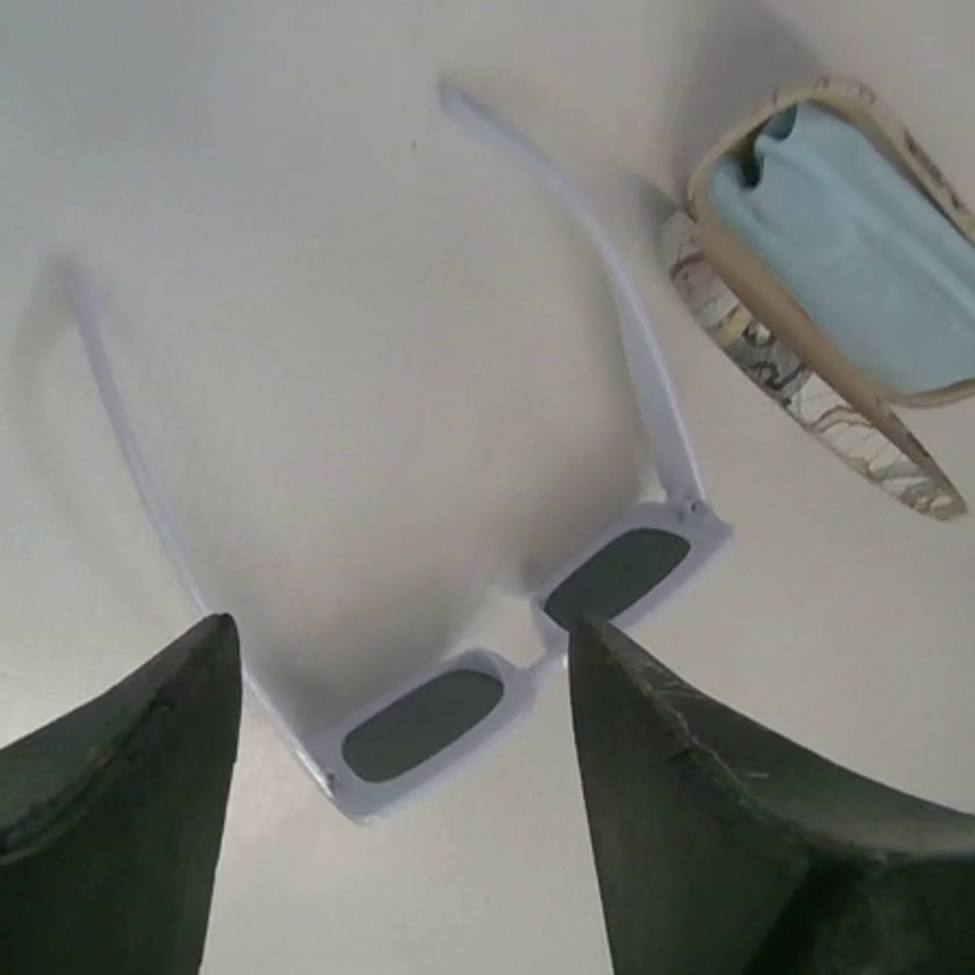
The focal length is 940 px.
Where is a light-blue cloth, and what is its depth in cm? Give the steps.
Position in the image: (899, 288)
Edge pixels: (817, 323), (931, 203)
Size in the image = √((931 − 817)² + (323 − 203)²) = 166 px
True size ≈ 5.2 cm
Distance from the camera = focal length × true size ÷ size in the image = 940 × 5.2 ÷ 166 = 29.4 cm
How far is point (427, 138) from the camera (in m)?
0.26
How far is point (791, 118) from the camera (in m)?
0.27
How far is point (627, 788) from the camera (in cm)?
10.9
